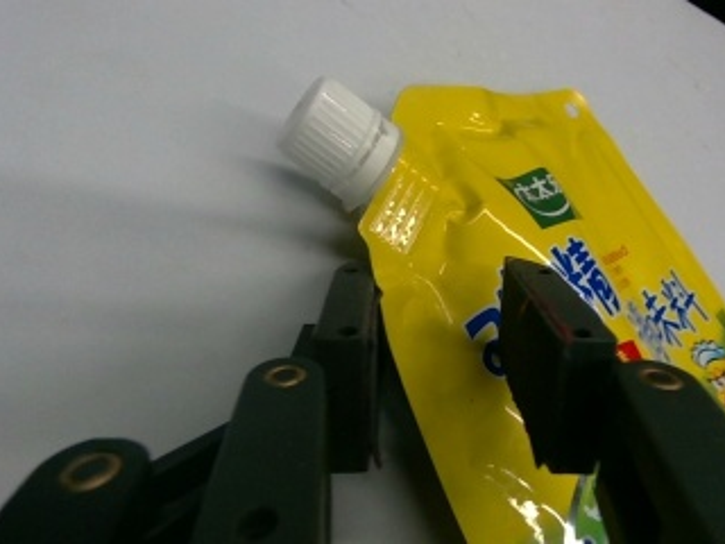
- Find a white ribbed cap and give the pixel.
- (334, 141)
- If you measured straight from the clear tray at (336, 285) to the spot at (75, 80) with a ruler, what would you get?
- Can't see any clear tray
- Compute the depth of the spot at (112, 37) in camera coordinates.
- Around 11.8 cm
